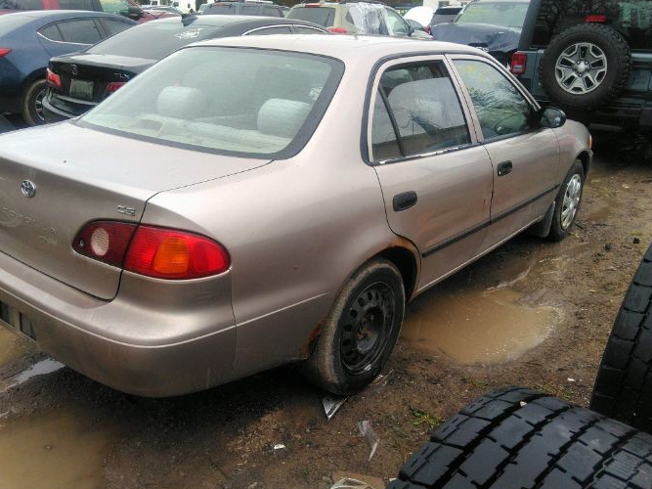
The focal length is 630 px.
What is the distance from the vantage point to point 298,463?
2.60 meters

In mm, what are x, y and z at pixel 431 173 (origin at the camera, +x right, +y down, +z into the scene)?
(525, -353, 3162)

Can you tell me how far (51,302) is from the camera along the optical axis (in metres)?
2.35

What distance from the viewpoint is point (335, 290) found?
8.66 feet

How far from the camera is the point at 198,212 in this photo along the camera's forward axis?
7.01ft

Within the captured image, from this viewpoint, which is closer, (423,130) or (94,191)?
(94,191)

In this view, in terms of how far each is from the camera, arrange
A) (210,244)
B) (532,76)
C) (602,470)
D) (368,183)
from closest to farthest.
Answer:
1. (602,470)
2. (210,244)
3. (368,183)
4. (532,76)

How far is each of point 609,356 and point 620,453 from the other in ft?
1.89

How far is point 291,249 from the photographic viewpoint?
2403 millimetres

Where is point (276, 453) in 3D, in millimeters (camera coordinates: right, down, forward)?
(-210, 877, 2648)

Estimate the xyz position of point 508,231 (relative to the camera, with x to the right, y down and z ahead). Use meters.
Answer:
(1.20, -0.09, 4.20)

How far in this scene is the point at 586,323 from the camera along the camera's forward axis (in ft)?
13.1

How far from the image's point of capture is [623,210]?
20.5ft

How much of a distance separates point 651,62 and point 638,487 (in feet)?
21.1

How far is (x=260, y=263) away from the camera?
2292 mm

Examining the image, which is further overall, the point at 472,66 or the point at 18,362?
the point at 472,66

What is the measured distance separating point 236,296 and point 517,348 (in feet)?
6.72

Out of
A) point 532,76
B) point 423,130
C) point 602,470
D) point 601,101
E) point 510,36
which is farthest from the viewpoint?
point 510,36

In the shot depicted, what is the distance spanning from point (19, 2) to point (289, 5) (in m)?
42.0

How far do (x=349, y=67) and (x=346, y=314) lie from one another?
1.15 metres

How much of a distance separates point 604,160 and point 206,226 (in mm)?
7291

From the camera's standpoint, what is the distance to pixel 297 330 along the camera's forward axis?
255cm
